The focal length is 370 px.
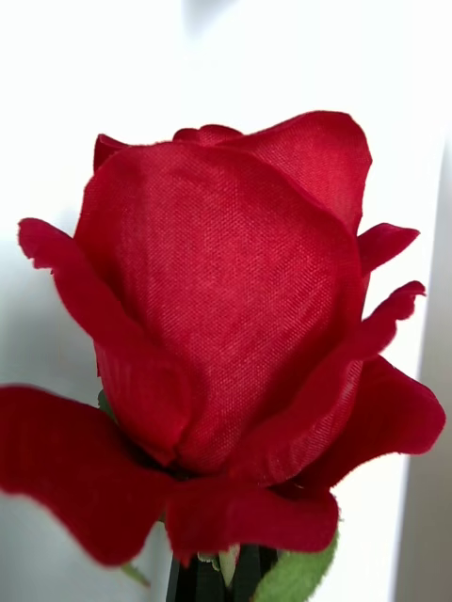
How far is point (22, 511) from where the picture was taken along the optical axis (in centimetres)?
11.5

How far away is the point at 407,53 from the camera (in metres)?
0.146

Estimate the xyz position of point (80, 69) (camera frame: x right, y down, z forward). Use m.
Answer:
(-0.048, -0.079, 0.124)

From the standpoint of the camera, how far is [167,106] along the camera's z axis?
0.129 m

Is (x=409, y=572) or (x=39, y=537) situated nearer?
(x=39, y=537)

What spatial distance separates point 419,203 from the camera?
0.144 m

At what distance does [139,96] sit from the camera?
0.127 meters

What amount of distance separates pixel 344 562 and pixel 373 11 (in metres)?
0.210

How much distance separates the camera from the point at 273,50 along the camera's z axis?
136mm

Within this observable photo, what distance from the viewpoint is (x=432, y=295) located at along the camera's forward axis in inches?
5.62

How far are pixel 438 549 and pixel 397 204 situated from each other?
0.133 meters

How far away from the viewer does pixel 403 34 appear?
14.6 cm

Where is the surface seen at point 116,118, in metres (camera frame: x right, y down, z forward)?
(-0.036, -0.063, 0.125)

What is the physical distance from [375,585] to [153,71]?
0.661 ft

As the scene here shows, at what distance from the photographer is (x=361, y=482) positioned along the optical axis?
0.442ft

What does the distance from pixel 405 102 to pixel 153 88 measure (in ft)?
0.321

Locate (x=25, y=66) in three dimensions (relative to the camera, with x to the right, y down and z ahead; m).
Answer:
(-0.065, -0.078, 0.121)

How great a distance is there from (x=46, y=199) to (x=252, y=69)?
8.7 centimetres

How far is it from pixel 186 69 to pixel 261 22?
0.035 m
